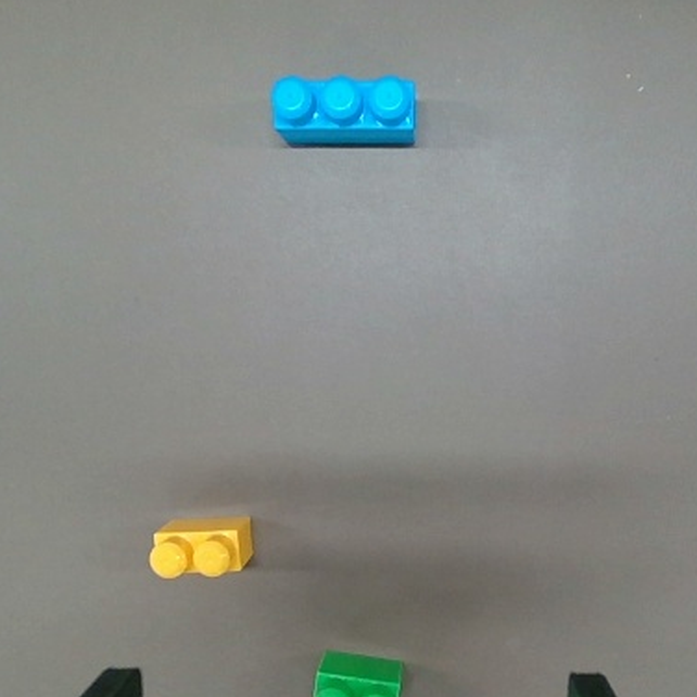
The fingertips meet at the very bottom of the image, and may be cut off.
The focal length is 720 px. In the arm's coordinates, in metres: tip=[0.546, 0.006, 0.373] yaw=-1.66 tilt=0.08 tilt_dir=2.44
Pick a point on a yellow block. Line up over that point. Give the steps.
Yellow block: at (210, 547)
Spot straight below the gripper: (414, 420)
Gap right in the image ≈ -0.144 m
Gap up in the image ≈ -0.079 m
Image right, in the arm's axes = (cos(yaw), sin(yaw)) = (cos(-1.66), sin(-1.66)) = (-0.089, -0.996)
Image up, in the arm's axes = (-sin(yaw), cos(yaw)) = (0.996, -0.089)
Move = gap right × image right + gap up × image up = -0.144 × (-0.089, -0.996) + (-0.079) × (0.996, -0.089) = (-0.066, 0.150) m
Target = tip + move = (0.546, 0.006) + (-0.066, 0.150) = (0.480, 0.156) m
Length of the move = √((-0.066)² + 0.150²) = 0.164 m
Lined up to begin with (within 0.02 m)? 0.164 ≥ 0.02, so no
